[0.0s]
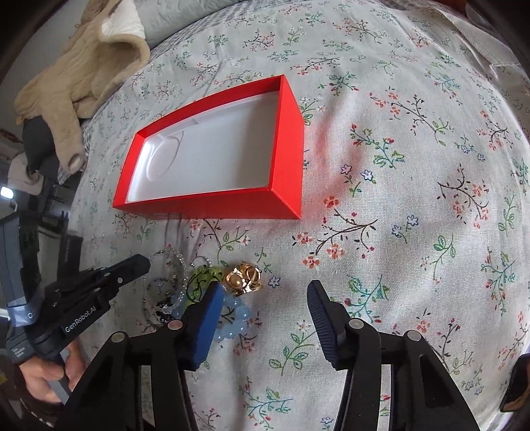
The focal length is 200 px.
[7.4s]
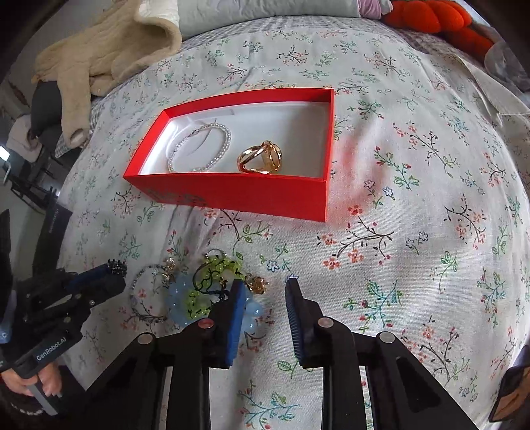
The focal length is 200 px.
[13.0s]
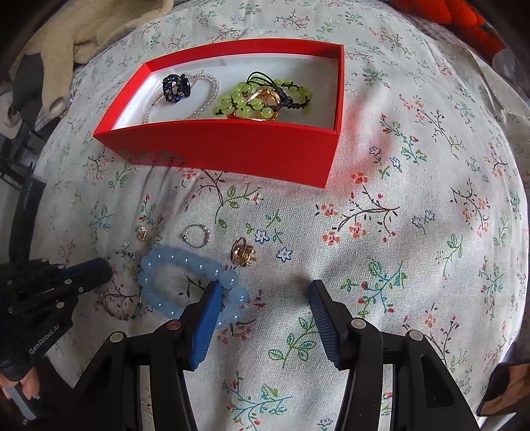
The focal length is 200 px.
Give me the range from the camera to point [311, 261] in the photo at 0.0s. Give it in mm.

141 millimeters

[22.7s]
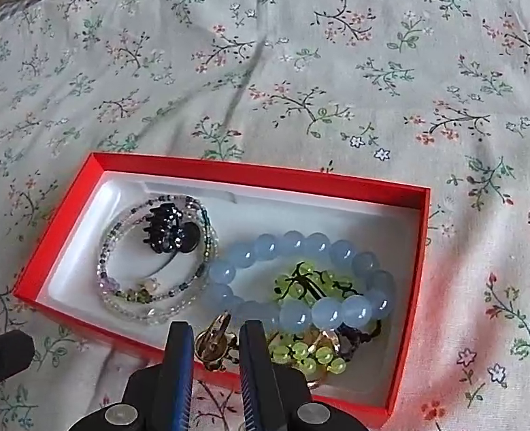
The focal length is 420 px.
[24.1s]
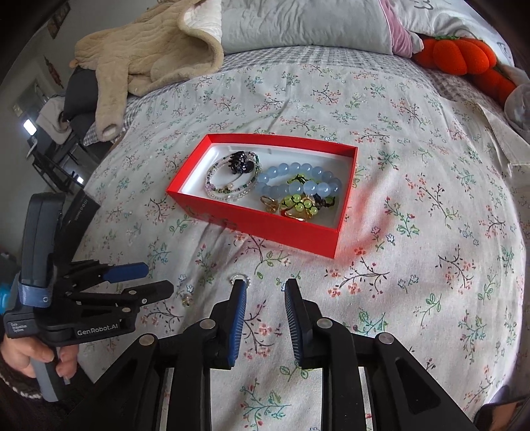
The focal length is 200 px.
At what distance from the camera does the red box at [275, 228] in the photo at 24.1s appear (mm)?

173 millimeters

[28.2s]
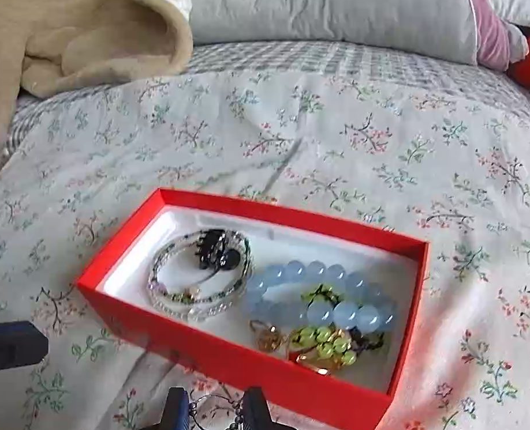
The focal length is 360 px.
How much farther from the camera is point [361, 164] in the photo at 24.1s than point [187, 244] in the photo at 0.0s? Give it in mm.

37 millimeters

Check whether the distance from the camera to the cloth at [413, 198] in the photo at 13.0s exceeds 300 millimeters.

no

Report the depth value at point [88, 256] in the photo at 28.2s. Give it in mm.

275 millimeters

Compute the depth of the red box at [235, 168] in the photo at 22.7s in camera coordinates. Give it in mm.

193 millimeters

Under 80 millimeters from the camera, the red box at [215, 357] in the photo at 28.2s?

no

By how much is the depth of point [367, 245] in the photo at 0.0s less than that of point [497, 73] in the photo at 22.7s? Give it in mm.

156 millimeters

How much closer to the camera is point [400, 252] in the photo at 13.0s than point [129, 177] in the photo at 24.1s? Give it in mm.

220 millimeters

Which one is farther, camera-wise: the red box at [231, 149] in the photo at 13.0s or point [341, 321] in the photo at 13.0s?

the red box at [231, 149] in the photo at 13.0s

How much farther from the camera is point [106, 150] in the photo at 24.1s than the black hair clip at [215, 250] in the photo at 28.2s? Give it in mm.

432 millimeters

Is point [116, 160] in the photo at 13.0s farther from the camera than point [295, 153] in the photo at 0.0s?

yes

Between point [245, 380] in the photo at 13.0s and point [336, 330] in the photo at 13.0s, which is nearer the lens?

point [336, 330] in the photo at 13.0s

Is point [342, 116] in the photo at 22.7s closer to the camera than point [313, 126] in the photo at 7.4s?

no

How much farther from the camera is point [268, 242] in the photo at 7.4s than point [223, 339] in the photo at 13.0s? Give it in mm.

39 millimeters

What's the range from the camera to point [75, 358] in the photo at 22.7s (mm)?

215 millimeters

